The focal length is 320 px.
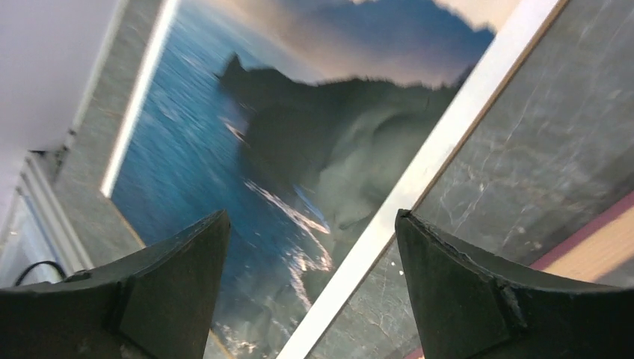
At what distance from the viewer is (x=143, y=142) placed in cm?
33.6

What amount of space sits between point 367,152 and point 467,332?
14.8 cm

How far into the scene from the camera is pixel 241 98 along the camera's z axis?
268 mm

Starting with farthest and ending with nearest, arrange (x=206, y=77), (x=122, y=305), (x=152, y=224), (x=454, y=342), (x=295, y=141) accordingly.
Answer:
1. (x=152, y=224)
2. (x=206, y=77)
3. (x=295, y=141)
4. (x=454, y=342)
5. (x=122, y=305)

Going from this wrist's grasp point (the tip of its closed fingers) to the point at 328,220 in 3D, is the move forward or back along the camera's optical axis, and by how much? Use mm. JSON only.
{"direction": "forward", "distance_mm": 83}

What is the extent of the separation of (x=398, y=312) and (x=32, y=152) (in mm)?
568

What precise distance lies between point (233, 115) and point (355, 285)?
167 millimetres

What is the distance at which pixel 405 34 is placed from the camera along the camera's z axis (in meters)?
0.201

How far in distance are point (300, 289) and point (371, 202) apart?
0.289 feet

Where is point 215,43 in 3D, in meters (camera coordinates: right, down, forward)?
(-0.087, -0.121, 0.282)

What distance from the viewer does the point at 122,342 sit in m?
0.067

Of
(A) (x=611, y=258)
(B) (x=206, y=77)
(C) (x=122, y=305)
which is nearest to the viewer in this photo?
(C) (x=122, y=305)

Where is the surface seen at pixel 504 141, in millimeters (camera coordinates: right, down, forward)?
(105, -22, 178)

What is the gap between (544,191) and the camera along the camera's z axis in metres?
0.169

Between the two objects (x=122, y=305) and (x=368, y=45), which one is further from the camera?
(x=368, y=45)

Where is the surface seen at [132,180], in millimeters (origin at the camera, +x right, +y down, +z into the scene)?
(-198, 0, 348)

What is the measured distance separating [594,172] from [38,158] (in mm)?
640

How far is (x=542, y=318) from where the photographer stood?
54 mm

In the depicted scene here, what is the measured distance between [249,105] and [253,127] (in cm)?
1.9

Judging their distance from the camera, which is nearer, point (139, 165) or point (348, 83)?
point (348, 83)

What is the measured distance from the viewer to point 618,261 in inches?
5.73

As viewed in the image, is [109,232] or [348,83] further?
[109,232]

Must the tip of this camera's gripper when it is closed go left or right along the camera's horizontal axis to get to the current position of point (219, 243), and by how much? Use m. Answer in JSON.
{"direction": "left", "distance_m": 0.038}

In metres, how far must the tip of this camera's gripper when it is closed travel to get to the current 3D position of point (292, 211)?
0.098

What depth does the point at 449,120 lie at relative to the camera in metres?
0.189

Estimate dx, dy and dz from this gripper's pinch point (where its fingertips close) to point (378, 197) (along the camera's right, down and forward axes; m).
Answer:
(0.043, -0.006, 0.064)

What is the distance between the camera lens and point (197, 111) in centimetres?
29.5
